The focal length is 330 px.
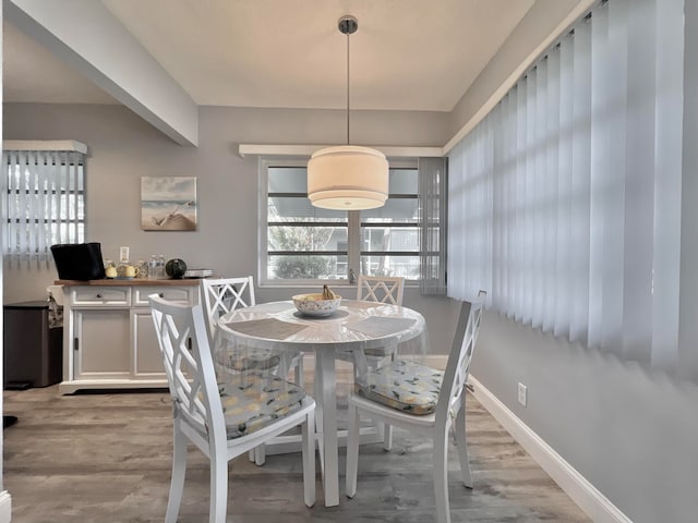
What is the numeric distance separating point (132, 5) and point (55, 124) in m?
1.98

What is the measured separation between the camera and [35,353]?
8.98 feet

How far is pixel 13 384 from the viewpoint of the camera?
2719 mm

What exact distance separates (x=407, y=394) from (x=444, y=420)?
182 mm

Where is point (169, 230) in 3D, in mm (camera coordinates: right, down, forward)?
(-1730, -300, 3158)

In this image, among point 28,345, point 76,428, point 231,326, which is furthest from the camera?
point 28,345

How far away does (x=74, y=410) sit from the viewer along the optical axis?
2.38 meters

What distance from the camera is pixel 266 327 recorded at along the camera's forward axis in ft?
4.98

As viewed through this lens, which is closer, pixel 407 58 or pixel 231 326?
pixel 231 326

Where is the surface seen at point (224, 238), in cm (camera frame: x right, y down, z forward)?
(-122, -23, 321)

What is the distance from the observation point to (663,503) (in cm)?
110

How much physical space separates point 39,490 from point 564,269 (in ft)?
8.79

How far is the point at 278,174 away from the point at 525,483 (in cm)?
306

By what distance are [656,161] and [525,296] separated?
922 millimetres

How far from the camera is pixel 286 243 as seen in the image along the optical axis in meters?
3.34

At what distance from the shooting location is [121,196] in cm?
314

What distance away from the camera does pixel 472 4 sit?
6.11ft

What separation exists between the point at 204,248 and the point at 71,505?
2107 millimetres

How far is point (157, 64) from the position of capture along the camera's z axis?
2438 mm

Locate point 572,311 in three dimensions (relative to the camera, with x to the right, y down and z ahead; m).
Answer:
(0.98, 0.22, 1.44)

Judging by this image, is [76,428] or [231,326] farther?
[76,428]

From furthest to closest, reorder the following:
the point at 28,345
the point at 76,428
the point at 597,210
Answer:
the point at 28,345 > the point at 76,428 > the point at 597,210

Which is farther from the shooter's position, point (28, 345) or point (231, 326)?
point (28, 345)
